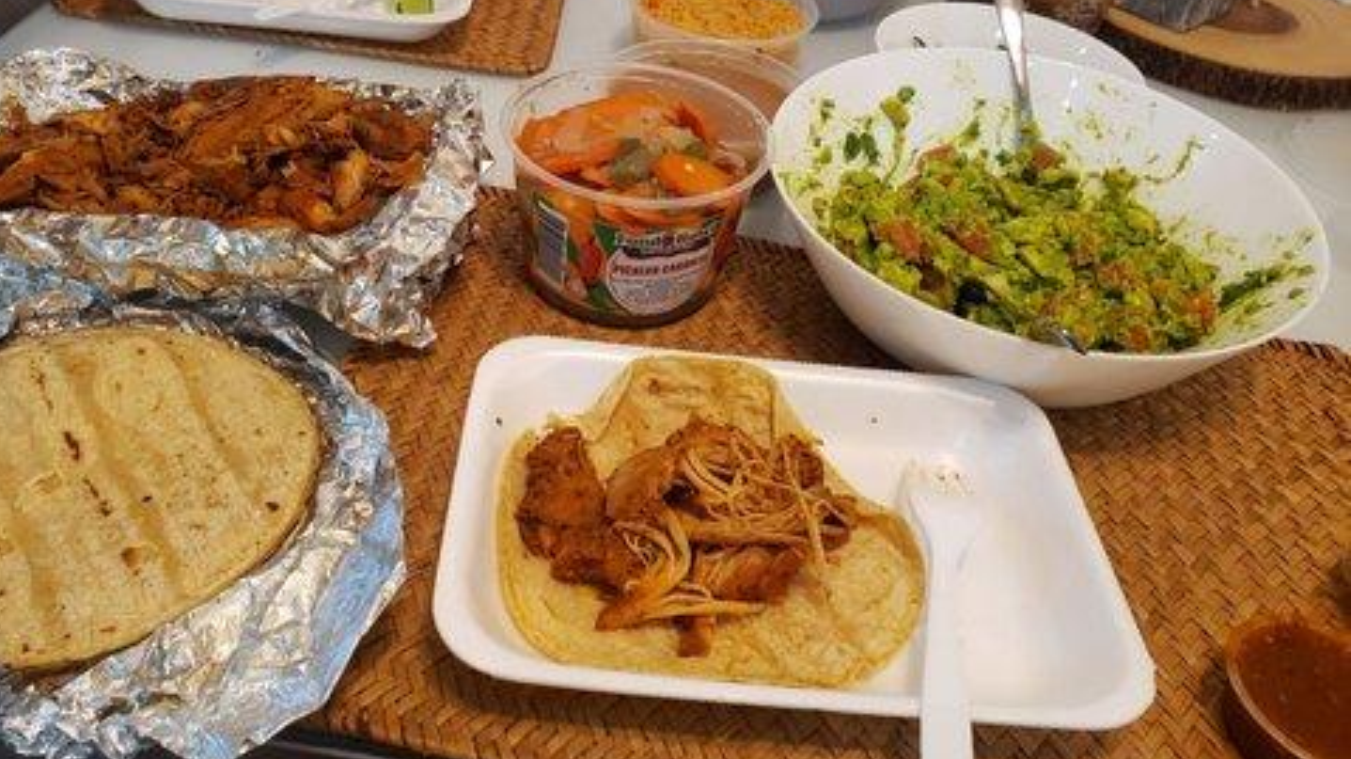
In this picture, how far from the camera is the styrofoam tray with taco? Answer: 25.5 inches
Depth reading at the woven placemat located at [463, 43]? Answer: 37.2 inches
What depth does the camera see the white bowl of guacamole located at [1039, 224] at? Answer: 29.5 inches
